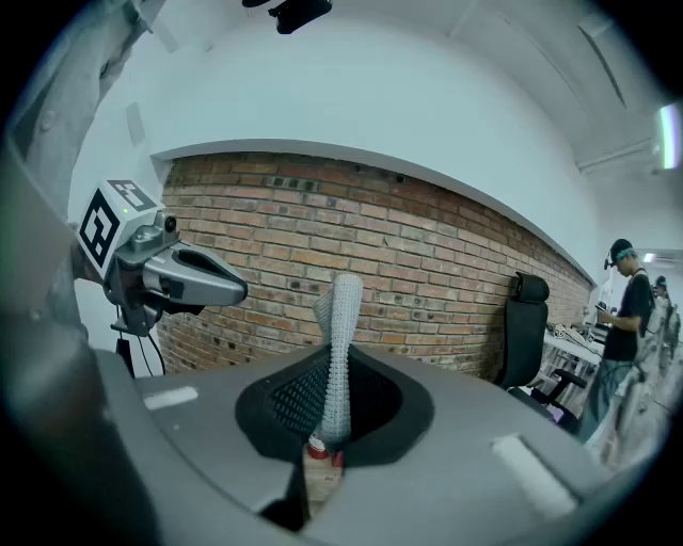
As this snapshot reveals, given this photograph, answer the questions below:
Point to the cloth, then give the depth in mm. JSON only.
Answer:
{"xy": [339, 341], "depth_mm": 95}

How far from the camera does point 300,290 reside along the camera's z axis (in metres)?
0.65

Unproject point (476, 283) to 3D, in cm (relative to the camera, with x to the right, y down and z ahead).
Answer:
(70.9, 8.2, 69.7)

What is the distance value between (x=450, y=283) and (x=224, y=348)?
3.779 ft

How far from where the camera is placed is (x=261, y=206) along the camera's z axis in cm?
62.2

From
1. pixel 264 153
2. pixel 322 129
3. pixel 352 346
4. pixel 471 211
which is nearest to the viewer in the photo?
pixel 352 346

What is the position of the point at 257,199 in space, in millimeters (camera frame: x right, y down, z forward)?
(-359, -291, 619)

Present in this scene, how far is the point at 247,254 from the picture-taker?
631 mm

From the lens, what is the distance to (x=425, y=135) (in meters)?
0.49

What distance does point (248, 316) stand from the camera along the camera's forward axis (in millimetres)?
644

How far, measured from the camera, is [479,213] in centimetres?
67.7

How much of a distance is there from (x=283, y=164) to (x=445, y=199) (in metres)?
0.77

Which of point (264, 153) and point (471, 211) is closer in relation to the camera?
point (264, 153)

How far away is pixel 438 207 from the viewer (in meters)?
0.66

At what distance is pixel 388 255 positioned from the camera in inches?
26.08

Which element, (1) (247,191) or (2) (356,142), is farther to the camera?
(1) (247,191)

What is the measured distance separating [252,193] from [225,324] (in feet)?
2.01

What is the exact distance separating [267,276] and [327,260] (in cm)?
26.1
